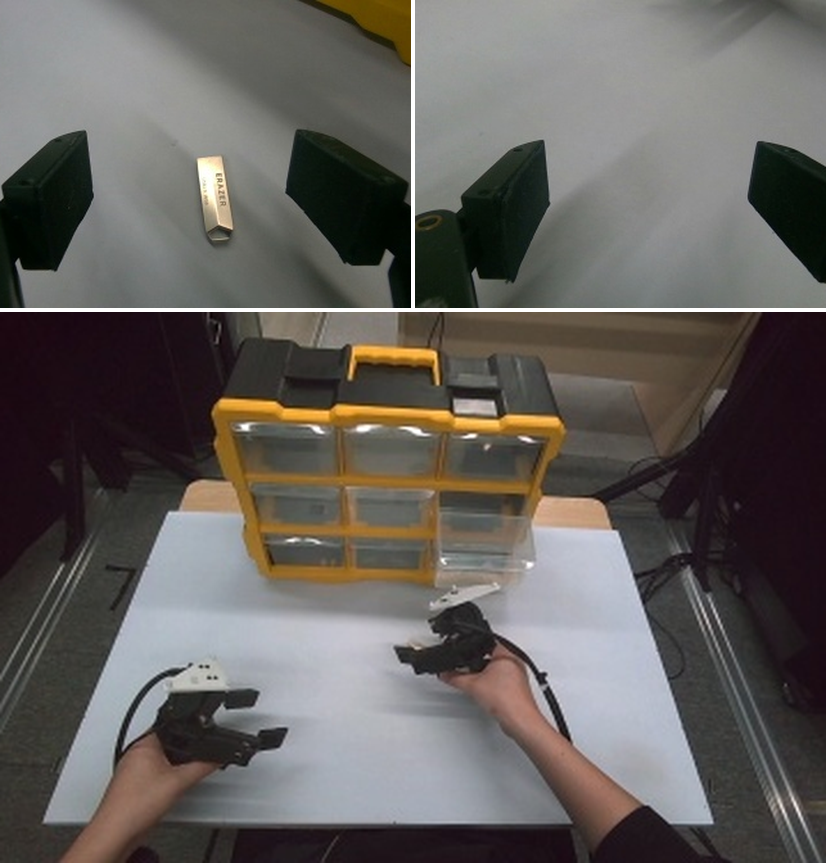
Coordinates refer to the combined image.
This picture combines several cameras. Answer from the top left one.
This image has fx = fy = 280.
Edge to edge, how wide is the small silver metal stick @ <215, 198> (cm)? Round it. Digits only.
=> 1
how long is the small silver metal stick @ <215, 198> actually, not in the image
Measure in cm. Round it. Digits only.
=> 4
